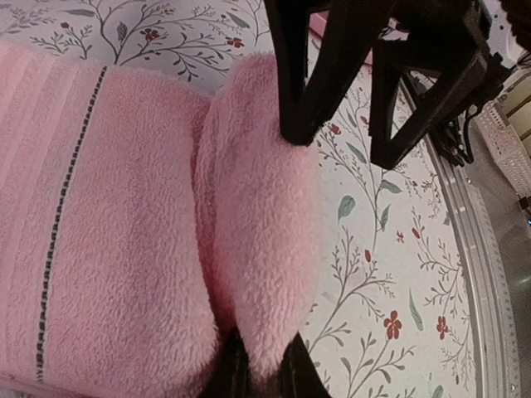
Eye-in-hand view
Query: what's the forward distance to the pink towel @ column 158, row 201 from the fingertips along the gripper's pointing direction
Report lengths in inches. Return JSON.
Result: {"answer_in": 1.0}
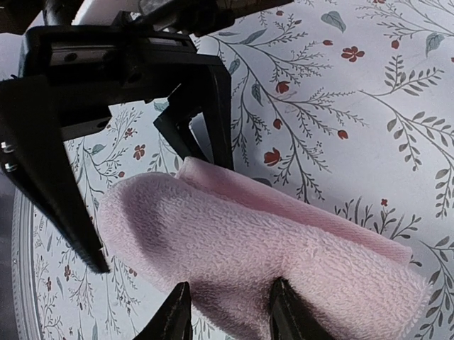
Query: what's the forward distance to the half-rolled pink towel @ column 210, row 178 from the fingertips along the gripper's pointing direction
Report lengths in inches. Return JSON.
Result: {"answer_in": 2.4}
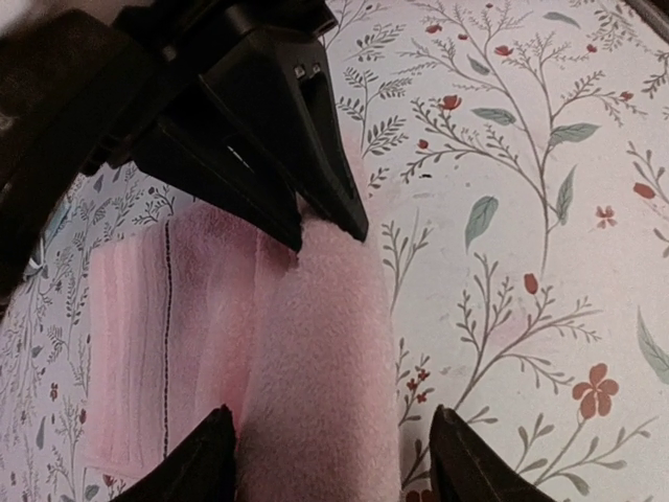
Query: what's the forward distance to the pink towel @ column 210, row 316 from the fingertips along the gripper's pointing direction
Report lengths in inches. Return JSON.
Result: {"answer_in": 2.8}
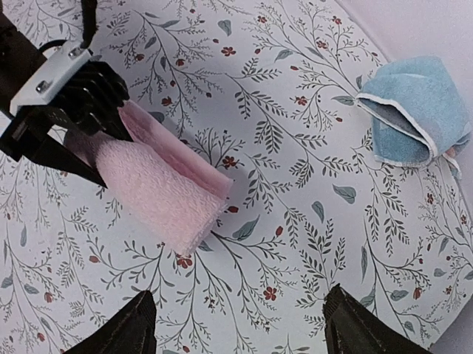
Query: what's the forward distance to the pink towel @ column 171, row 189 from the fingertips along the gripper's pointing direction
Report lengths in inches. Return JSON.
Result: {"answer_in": 3.8}
